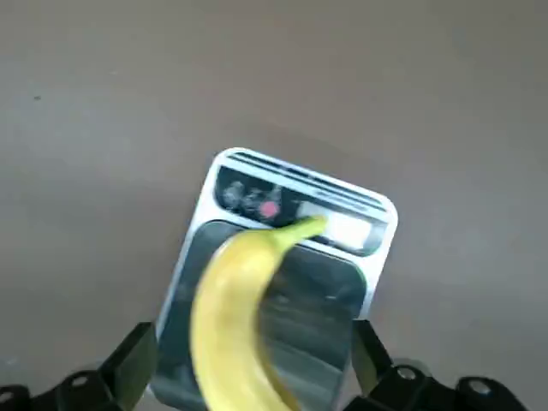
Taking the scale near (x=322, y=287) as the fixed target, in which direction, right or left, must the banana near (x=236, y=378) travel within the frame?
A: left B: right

B

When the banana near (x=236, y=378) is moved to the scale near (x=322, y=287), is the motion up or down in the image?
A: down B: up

B

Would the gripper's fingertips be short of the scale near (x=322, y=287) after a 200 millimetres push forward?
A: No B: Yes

A

